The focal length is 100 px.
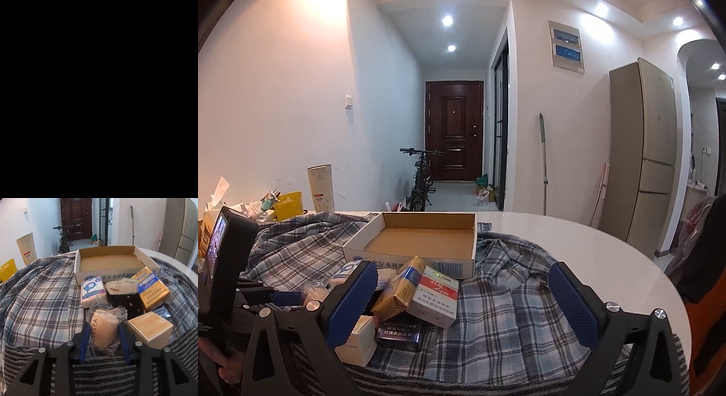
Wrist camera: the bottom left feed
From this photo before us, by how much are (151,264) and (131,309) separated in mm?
209

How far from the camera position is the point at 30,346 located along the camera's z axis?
0.429 feet

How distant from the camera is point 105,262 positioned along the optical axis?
0.323 metres

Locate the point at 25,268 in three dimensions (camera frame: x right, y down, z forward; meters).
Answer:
(-0.249, -0.098, 0.244)

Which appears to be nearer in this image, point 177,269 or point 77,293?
point 77,293

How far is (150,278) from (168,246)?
1824mm

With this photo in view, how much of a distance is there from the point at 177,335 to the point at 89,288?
8.21 inches

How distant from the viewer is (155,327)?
0.341ft

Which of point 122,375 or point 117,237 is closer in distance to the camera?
point 122,375

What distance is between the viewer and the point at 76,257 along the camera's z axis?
27.7 cm

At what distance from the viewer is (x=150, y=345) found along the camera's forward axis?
0.295 ft

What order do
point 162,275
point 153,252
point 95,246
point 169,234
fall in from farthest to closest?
1. point 95,246
2. point 169,234
3. point 153,252
4. point 162,275

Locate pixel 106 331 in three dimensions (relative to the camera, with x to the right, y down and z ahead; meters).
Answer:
(0.009, 0.041, 0.110)

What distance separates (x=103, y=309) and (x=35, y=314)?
16.5 centimetres

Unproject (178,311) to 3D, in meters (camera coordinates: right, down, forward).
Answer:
(0.190, 0.034, 0.170)

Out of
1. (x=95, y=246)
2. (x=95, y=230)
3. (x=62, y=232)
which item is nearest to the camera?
(x=62, y=232)

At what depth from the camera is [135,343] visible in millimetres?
72

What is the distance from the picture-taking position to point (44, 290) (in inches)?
9.52

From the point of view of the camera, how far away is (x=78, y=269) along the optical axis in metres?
0.258

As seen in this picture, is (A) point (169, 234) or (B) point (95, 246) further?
(B) point (95, 246)

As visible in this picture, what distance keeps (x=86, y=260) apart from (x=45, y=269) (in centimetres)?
15.4

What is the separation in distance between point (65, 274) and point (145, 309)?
0.824ft

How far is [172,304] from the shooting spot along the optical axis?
0.178 m
